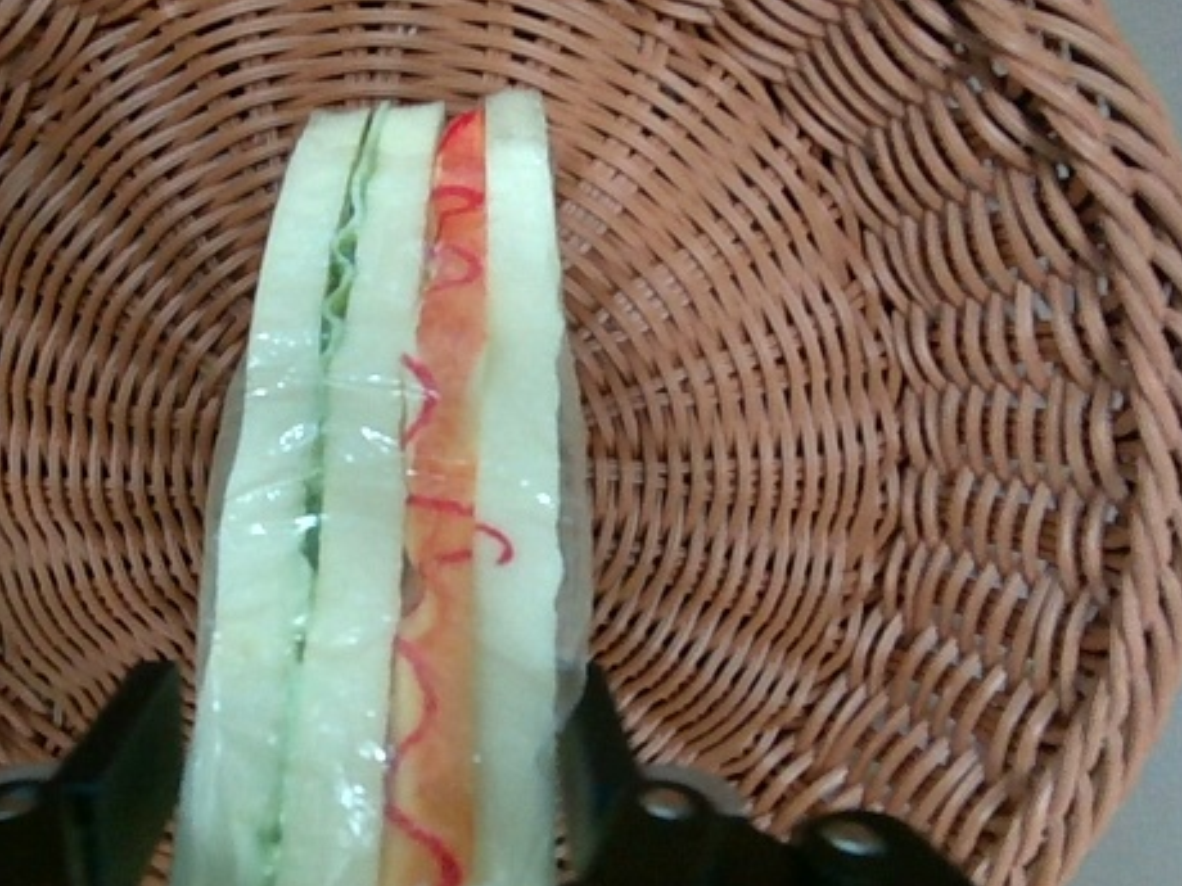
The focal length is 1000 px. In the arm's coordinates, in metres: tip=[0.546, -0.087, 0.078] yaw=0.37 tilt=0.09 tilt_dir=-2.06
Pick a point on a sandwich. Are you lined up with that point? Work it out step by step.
Sandwich: pixel (391, 502)
Where the gripper would land: (375, 704)
Gap right in the picture: about 0.005 m
Gap up in the picture: about 0.040 m
Picture right, in the arm's axes = (cos(yaw), sin(yaw)) = (cos(0.37), sin(0.37)) = (0.932, 0.362)
Picture up, in the arm's axes = (-sin(yaw), cos(yaw)) = (-0.362, 0.932)
Move = gap right * picture right + gap up * picture up = 0.005 * (0.932, 0.362) + 0.040 * (-0.362, 0.932) = (-0.010, 0.039) m
Target = tip + move = (0.546, -0.087) + (-0.010, 0.039) = (0.536, -0.048) m
Length of the move = sqrt((-0.010)^2 + 0.039^2) = 0.040 m
Lined up (within 0.02 m)? 0.040 >= 0.02, so no
